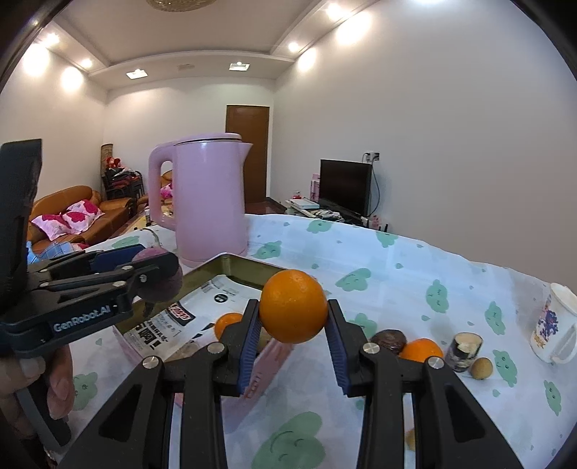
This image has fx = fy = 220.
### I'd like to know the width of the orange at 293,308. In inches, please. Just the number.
1.3

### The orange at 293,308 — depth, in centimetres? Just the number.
9.9

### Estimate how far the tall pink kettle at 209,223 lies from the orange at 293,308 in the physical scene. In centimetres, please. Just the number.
29.5

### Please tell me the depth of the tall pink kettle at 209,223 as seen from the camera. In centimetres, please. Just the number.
35.1

